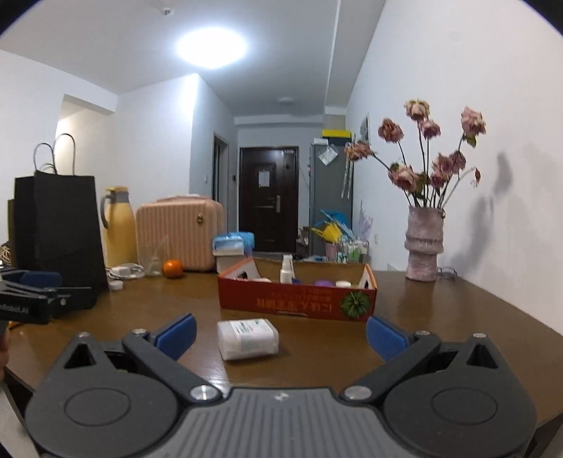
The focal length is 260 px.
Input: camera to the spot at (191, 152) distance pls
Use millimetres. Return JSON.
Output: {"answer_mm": 2857}
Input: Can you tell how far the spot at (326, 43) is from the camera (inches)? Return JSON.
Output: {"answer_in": 80.1}
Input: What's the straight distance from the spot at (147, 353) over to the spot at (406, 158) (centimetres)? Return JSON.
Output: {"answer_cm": 161.7}
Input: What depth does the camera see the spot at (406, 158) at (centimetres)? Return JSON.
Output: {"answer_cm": 135.8}
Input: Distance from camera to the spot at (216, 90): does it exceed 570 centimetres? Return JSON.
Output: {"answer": false}
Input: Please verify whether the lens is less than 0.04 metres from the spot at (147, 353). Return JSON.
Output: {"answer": false}
